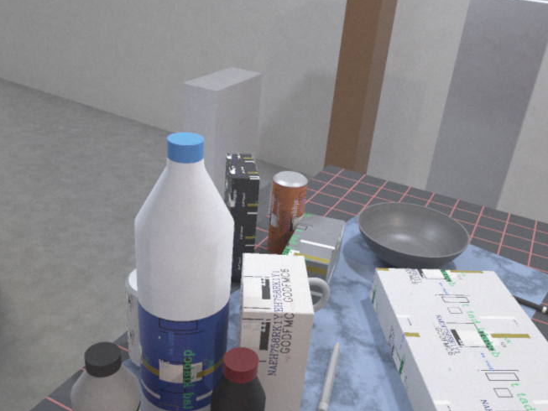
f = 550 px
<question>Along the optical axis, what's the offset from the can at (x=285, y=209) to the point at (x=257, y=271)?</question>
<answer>About -303 millimeters.</answer>
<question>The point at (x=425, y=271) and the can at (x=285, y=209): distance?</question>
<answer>About 227 millimeters, straight-line.</answer>
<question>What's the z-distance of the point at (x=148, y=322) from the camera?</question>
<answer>Approximately 505 millimeters.</answer>
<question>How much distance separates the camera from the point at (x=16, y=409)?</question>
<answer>Looks like 1672 millimeters.</answer>
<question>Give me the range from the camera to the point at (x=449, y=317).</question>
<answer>The point at (x=449, y=317) sits about 700 millimeters away.</answer>
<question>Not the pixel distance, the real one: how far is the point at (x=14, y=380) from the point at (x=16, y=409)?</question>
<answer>Close to 130 millimeters.</answer>
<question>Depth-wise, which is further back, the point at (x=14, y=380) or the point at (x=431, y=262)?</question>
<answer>The point at (x=14, y=380) is farther.</answer>
